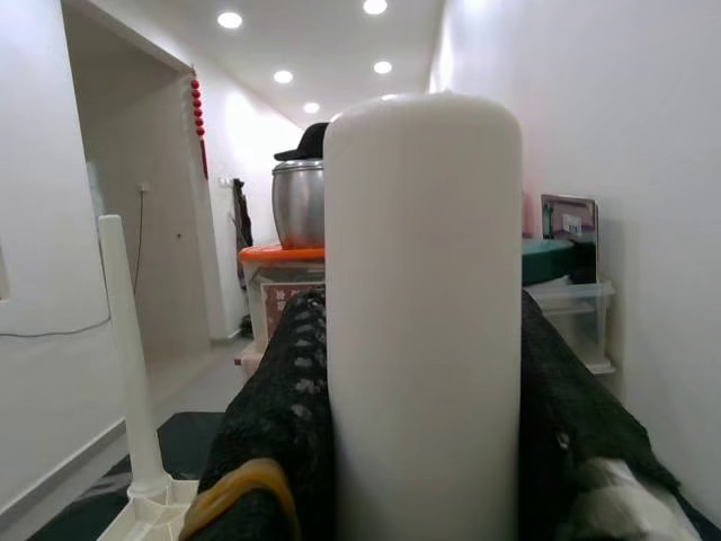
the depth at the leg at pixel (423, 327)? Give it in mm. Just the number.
59
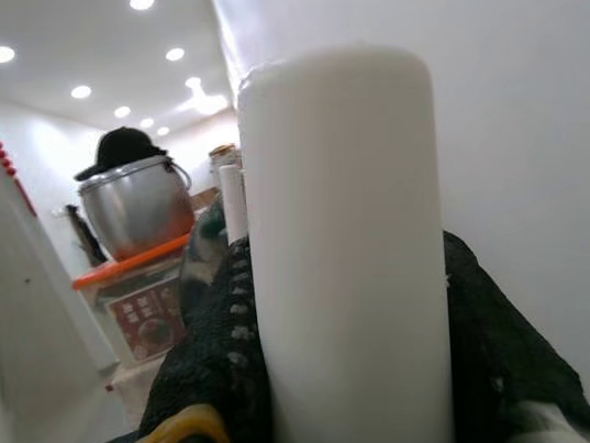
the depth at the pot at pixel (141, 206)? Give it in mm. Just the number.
1146
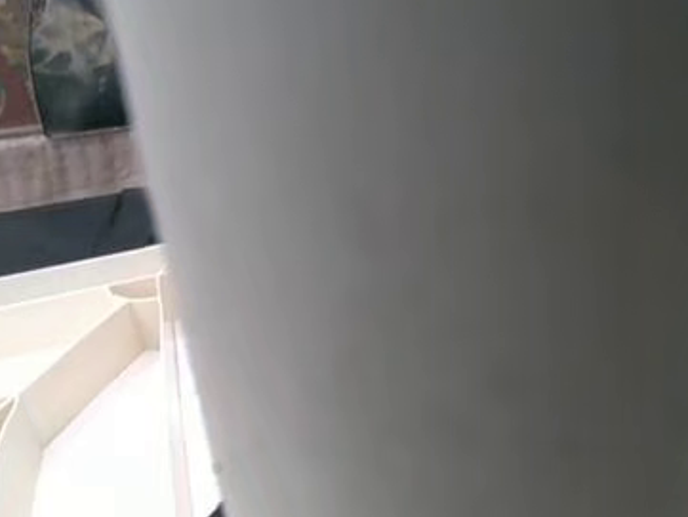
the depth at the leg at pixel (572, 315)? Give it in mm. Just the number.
46
